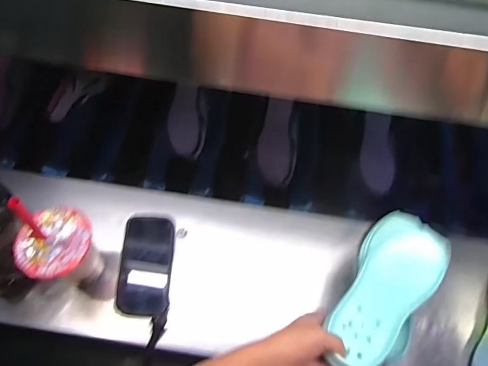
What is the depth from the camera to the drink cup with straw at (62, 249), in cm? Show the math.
Opposite edges: (9, 200), (113, 297)
True size across the line of sight ≈ 19.4 cm
Size in the image = sqrt((113 - 9)^2 + (297 - 200)^2) = 142 px
Focal length ≈ 390 px
Depth = focal length * true size / size in the image = 390 * 19.4 / 142 = 53.3 cm
